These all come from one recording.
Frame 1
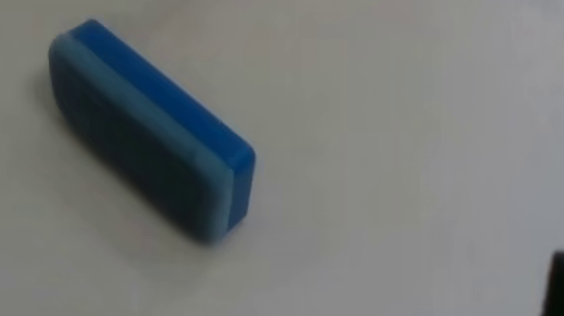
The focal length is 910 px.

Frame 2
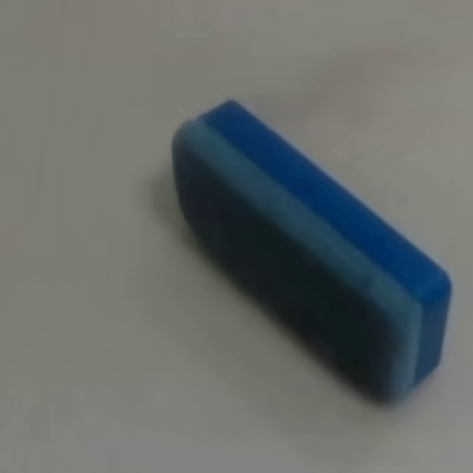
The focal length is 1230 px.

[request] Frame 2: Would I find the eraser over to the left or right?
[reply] Right
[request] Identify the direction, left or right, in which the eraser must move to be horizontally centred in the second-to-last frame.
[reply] Right
